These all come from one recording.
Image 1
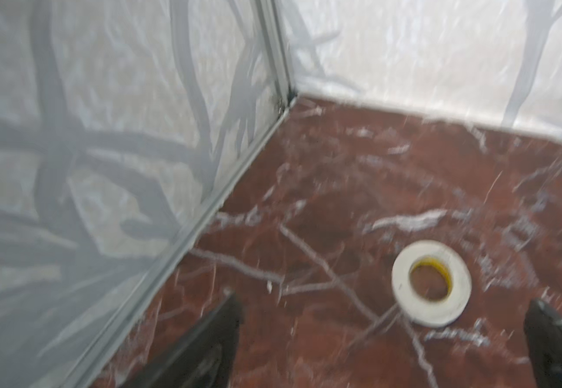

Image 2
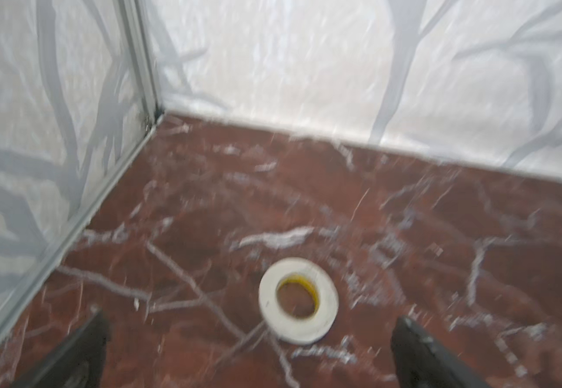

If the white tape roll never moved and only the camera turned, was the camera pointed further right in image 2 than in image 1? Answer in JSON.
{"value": "yes"}
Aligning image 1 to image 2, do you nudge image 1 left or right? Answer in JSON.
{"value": "left"}
